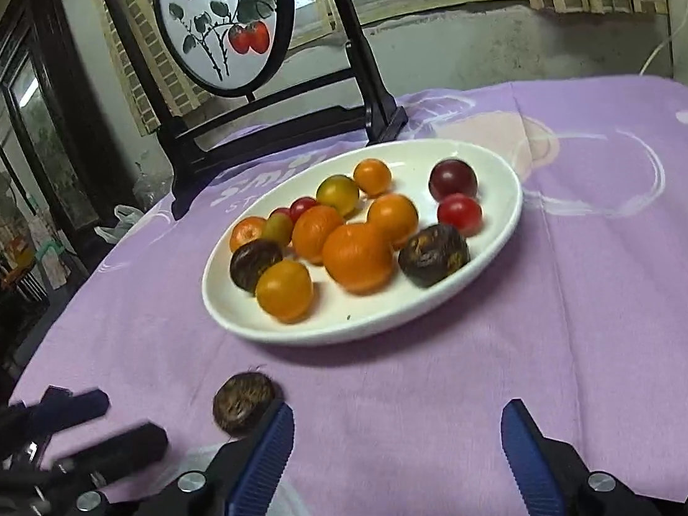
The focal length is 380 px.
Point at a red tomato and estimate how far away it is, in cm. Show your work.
Location: (460, 211)
Opposite edges: (440, 202), (482, 223)
Apparent size = √((482 - 440)² + (223 - 202)²) = 47 px
Actual size ≈ 3.2 cm
Depth = focal length × actual size / apparent size = 380 × 3.2 / 47 = 25.9 cm
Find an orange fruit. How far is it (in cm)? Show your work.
Location: (357, 250)
Opposite edges: (351, 223), (364, 293)
Apparent size = √((364 - 351)² + (293 - 223)²) = 71 px
Actual size ≈ 4.5 cm
Depth = focal length × actual size / apparent size = 380 × 4.5 / 71 = 24.1 cm
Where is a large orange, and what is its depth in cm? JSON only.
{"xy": [394, 214], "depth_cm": 25.6}
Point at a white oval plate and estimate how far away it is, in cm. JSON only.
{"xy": [360, 323], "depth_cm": 19.1}
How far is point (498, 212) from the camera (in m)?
0.258
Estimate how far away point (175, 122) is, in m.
0.490
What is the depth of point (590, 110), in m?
0.350
